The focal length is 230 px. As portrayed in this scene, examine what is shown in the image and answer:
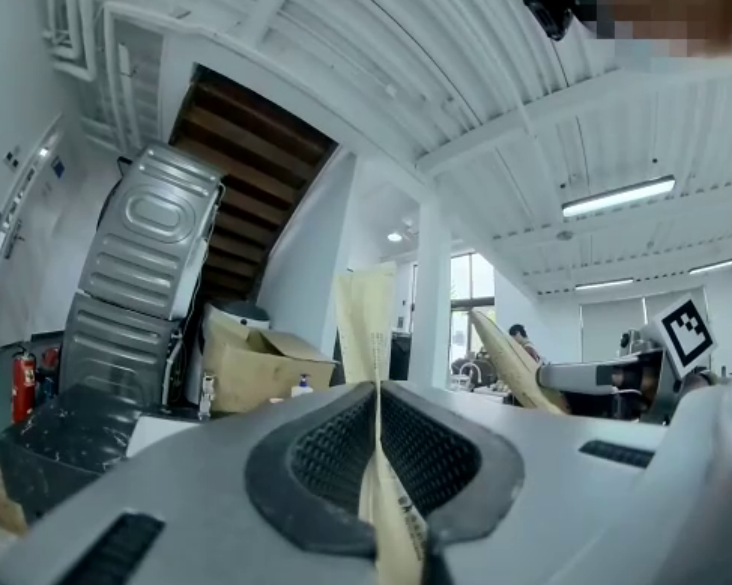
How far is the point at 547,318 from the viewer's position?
16.538 feet

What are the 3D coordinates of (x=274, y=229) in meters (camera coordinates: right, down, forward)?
(-0.963, -0.653, 2.226)

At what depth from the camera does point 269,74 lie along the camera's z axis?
0.98m

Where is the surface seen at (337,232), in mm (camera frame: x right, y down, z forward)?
(-201, -420, 1543)

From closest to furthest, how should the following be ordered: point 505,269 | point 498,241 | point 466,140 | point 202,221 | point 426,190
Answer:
point 202,221, point 466,140, point 426,190, point 498,241, point 505,269

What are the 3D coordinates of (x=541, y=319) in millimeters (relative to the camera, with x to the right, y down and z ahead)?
(4655, 789, 5154)

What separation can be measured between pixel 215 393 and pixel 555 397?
103.1 cm

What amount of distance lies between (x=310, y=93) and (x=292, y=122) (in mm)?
415

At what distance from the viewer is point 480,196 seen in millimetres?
2278

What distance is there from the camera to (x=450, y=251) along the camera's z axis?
78.88 inches

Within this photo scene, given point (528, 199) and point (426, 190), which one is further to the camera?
point (528, 199)

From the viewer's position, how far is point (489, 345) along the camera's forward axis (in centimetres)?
24.1

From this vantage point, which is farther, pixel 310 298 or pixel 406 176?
pixel 406 176

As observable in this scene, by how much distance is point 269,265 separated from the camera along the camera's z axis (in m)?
2.67

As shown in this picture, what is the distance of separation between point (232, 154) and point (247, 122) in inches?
11.97

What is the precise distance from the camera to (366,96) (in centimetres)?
134.4

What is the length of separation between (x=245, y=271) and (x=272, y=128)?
62.07 inches

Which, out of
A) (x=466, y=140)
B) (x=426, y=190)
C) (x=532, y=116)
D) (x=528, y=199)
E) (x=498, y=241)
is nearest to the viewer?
(x=532, y=116)

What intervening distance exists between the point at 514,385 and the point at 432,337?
159.1 cm

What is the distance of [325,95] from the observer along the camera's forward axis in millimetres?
1165

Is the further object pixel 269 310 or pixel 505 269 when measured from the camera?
pixel 505 269

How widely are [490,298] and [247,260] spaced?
541.4 cm

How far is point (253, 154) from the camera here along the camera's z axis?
1.55 metres
